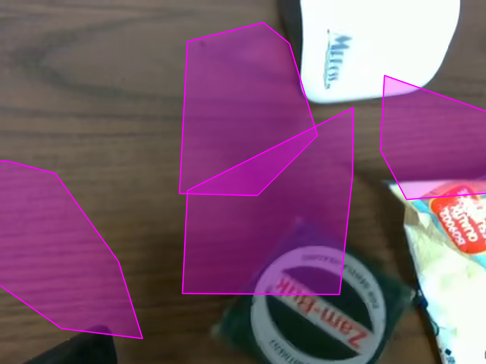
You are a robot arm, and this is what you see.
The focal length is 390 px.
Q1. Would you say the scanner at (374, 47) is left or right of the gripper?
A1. Right

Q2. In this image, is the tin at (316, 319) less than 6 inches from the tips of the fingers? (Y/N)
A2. Y

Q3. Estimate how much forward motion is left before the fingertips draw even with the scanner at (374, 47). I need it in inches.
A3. Around 6.0 inches

